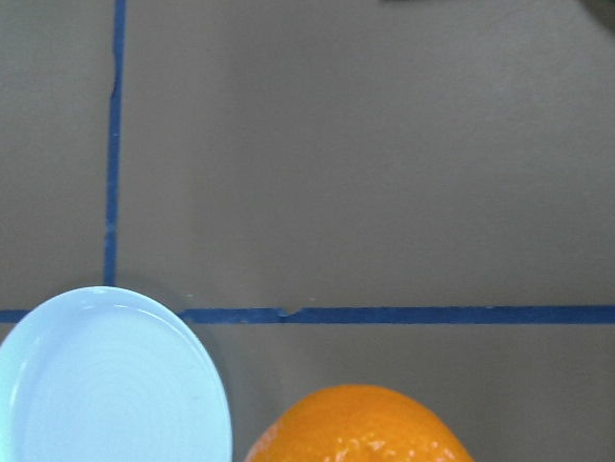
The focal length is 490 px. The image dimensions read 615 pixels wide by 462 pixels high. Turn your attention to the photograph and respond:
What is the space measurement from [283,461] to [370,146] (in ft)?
0.683

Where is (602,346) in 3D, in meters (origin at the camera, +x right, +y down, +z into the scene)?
(0.158, 0.062, 0.258)

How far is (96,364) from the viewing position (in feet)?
1.094

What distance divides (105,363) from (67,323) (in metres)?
0.038

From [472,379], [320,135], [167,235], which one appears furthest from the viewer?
[167,235]

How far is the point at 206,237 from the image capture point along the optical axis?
0.329 meters

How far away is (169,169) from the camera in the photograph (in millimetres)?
344

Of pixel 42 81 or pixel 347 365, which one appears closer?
pixel 347 365

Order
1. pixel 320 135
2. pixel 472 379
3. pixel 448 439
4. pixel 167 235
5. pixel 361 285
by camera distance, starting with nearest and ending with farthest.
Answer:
pixel 448 439, pixel 472 379, pixel 361 285, pixel 320 135, pixel 167 235

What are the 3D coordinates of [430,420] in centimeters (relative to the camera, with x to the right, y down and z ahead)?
(4.0, 6.2, 16.0)

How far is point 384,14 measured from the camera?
31.7 centimetres

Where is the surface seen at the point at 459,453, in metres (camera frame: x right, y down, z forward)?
(0.047, 0.069, 0.150)

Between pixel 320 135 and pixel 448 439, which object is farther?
pixel 320 135

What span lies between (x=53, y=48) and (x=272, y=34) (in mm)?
185

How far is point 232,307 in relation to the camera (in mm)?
317

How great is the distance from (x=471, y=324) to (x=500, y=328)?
0.016 metres

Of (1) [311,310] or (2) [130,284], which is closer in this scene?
(1) [311,310]

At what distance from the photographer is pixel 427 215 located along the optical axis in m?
0.292

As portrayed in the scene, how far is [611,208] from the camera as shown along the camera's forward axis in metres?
0.265

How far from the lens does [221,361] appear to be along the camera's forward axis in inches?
12.38

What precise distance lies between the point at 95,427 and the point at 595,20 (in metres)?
0.406

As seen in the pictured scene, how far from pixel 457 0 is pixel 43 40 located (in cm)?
31.9

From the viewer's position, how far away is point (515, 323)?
0.271 metres
